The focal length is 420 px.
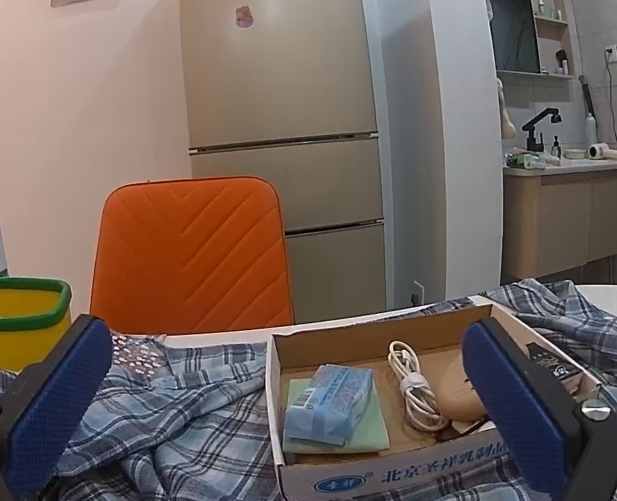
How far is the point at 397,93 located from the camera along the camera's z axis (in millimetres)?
1508

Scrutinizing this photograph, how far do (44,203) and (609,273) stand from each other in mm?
2737

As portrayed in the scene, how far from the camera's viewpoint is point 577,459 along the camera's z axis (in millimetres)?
60

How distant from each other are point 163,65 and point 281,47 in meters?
0.653

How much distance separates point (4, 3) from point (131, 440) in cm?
190.7

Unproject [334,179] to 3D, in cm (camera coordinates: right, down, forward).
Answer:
(7.2, -19.2, 113.0)

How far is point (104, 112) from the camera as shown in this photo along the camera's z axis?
4.647 ft

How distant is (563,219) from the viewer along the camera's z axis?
139.7 centimetres

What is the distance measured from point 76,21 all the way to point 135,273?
1280mm

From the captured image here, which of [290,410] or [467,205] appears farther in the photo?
[467,205]

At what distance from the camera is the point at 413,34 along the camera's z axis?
1.295 metres

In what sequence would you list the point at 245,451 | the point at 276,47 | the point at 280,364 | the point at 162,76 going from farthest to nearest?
1. the point at 162,76
2. the point at 276,47
3. the point at 280,364
4. the point at 245,451

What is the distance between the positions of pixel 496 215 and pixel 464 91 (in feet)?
1.440

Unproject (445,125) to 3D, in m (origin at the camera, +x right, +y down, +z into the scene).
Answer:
(0.444, -0.390, 1.237)

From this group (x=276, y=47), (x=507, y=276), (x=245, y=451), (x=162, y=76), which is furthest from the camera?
(x=507, y=276)

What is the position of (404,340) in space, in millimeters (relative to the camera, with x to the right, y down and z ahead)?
(98, 94, 415)

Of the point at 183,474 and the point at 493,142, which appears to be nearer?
the point at 183,474

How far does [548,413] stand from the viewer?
0.230 ft

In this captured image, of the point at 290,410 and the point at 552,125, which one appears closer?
the point at 290,410

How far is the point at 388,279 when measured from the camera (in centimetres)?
179.0

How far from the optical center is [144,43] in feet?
4.532

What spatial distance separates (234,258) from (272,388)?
39.2 cm

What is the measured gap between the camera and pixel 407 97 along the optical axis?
1449 millimetres
